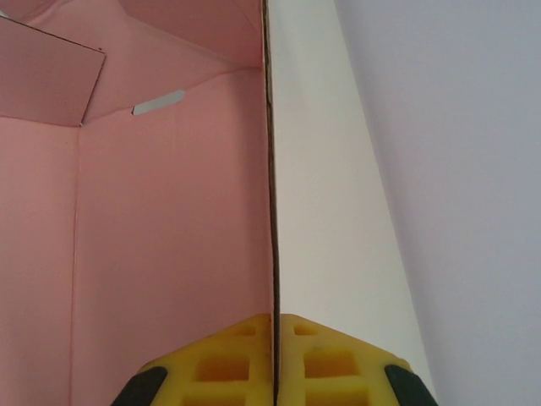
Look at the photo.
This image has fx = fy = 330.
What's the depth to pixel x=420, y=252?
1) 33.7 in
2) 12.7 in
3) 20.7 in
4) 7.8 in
3) 20.7 in
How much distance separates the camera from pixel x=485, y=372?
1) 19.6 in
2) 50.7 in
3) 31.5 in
1) 19.6 in
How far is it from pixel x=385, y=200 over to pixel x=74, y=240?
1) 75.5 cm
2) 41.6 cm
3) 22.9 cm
2) 41.6 cm
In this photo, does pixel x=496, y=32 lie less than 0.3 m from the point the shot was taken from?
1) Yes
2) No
2) No
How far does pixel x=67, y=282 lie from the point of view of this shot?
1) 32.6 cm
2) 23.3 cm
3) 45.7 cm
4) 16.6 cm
4) 16.6 cm
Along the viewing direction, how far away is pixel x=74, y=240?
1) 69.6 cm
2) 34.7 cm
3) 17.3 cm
3) 17.3 cm
